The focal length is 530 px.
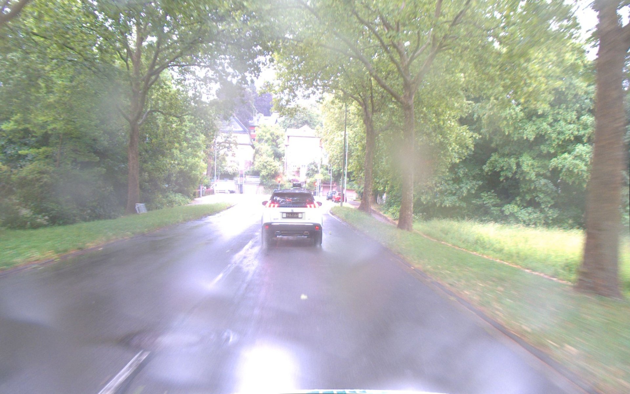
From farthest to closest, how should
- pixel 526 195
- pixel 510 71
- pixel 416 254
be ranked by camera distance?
1. pixel 526 195
2. pixel 510 71
3. pixel 416 254

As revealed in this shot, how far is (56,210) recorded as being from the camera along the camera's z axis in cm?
3135

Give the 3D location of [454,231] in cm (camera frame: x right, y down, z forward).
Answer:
(962, 256, 3776)

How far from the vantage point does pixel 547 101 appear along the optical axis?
20173mm

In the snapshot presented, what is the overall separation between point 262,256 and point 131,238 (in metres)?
4.57

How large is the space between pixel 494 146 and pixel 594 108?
8.02 meters

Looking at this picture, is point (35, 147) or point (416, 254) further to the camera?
point (35, 147)

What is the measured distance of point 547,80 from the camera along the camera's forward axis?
2045 centimetres

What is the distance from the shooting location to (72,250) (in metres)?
12.3

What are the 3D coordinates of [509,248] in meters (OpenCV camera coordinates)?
(9.39, 2.58, 26.32)

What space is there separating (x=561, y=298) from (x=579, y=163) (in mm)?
35628

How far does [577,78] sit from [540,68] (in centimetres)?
2853

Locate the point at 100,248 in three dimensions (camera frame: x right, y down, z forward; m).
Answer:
(-5.61, 1.32, 13.52)

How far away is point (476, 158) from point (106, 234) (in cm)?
4096

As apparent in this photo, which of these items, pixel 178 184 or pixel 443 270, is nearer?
pixel 443 270

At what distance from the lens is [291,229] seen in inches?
569

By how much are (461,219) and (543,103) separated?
27.2 metres

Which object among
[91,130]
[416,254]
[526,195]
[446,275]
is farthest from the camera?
[526,195]

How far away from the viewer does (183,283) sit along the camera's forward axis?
8.66 meters

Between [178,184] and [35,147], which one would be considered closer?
[35,147]

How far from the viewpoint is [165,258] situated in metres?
11.6

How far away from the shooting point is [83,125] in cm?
3291

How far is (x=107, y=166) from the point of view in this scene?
36673 millimetres
